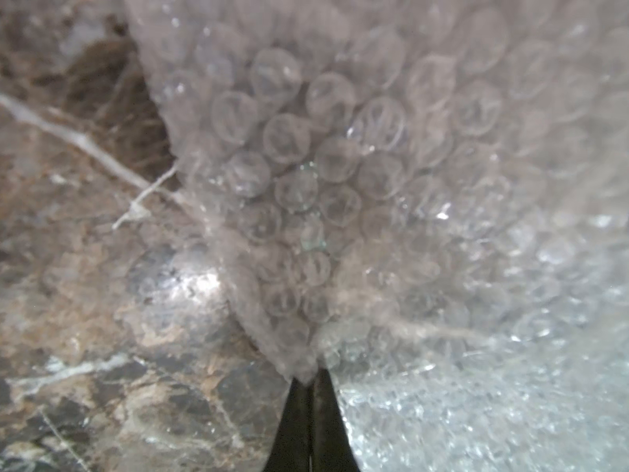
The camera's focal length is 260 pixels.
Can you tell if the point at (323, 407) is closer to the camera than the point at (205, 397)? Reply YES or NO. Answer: YES
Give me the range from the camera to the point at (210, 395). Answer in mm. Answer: The camera is 97 millimeters from the point at (210, 395).
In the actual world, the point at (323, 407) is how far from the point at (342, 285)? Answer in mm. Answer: Estimated: 32 millimeters.
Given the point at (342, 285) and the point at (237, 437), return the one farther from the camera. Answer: The point at (237, 437) is the farther one.
